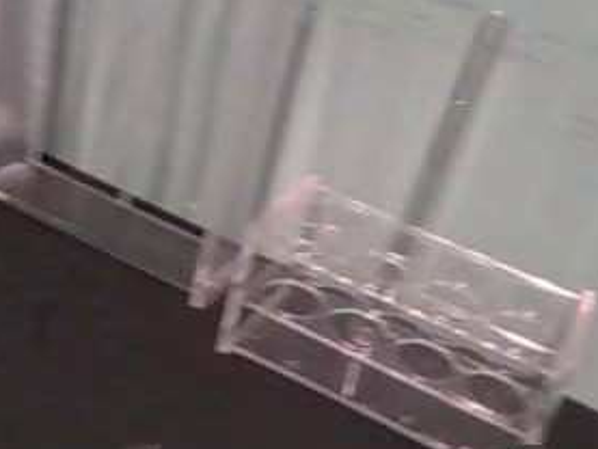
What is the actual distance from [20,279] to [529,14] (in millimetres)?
280

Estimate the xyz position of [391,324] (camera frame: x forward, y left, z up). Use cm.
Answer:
(45.2, -4.9, -5.3)

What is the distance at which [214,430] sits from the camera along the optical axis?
1.217 ft

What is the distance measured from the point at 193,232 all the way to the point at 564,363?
0.764 feet

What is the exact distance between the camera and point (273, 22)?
0.43 metres

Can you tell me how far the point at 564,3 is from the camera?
1.262 feet

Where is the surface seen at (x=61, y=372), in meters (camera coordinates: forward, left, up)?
(0.378, 0.105, -0.066)

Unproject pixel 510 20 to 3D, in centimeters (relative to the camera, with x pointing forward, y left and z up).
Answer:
(39.8, -9.9, 9.6)

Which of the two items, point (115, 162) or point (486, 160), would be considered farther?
point (115, 162)

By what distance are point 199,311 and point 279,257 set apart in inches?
2.09

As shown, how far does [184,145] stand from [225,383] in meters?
0.16

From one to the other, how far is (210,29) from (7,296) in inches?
6.96

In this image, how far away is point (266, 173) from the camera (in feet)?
1.61

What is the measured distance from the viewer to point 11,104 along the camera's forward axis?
47.5cm

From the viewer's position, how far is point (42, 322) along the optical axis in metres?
0.40

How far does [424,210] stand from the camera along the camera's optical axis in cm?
45.2

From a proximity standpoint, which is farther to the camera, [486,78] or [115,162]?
[115,162]

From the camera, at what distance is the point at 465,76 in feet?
1.37

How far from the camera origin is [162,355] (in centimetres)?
40.5

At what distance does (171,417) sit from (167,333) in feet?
0.19
